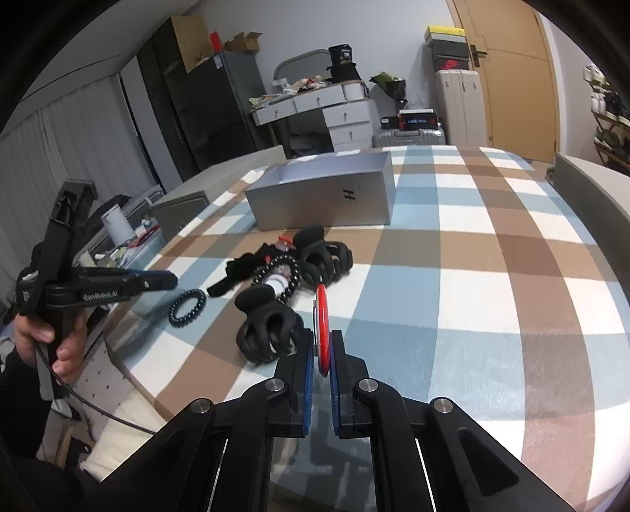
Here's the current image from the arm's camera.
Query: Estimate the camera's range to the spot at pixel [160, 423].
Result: approx. 5.2 in
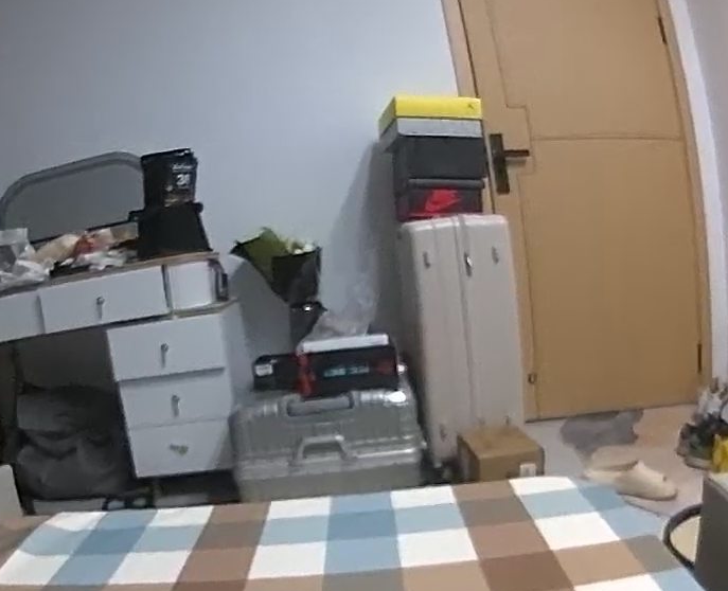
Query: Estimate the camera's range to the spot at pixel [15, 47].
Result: approx. 85.0 in
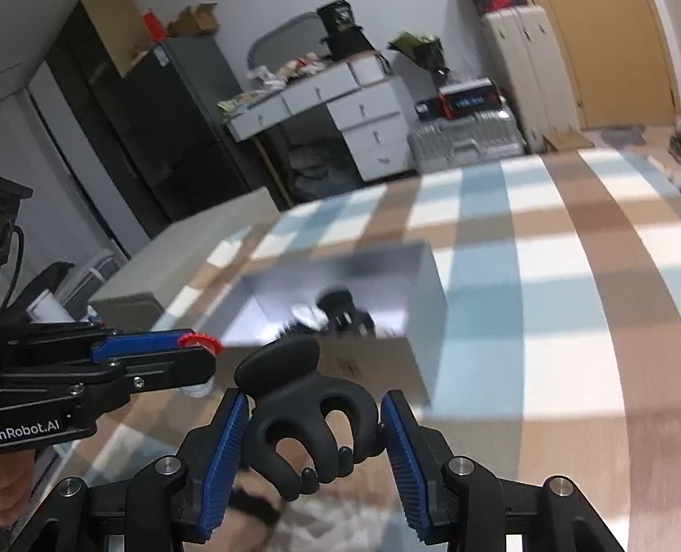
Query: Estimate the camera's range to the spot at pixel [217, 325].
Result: approx. 11.3 in
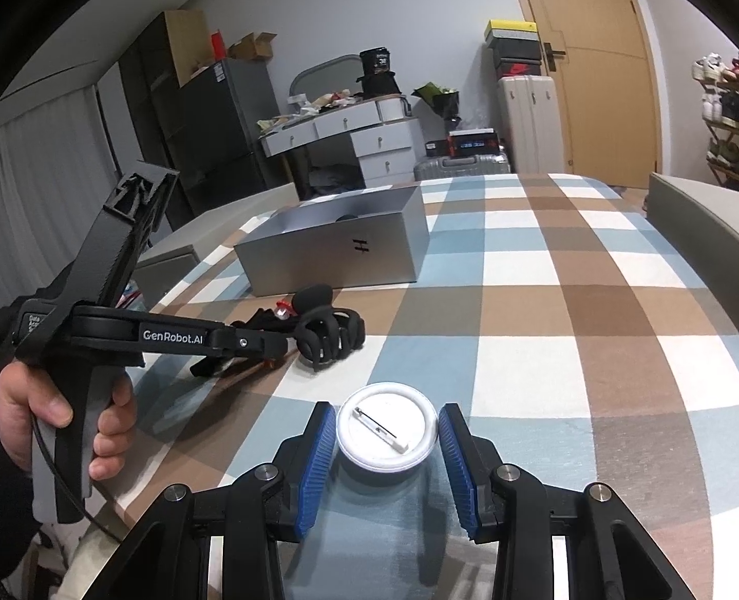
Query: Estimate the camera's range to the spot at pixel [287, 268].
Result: approx. 11.9 in
